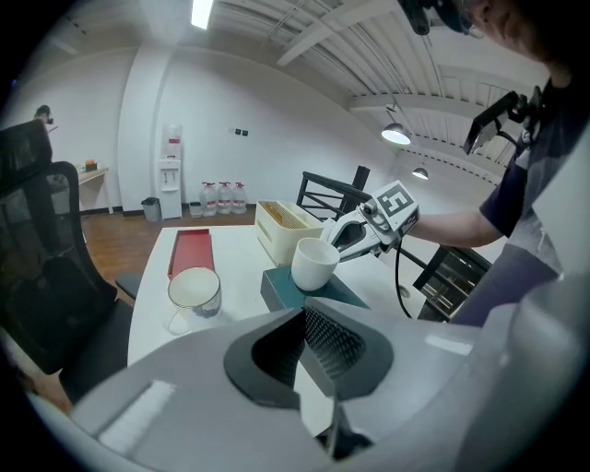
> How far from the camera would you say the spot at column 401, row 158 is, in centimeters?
roughly 371.8 centimeters
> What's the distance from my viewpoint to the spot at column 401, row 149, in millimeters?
roughly 3647 millimeters
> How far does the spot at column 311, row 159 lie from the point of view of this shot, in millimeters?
roughly 2632 millimeters
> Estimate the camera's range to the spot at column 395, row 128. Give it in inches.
roughly 56.5 inches
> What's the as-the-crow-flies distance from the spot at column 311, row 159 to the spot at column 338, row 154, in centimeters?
roughly 74.5 centimeters
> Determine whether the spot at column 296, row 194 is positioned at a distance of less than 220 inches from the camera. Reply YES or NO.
YES
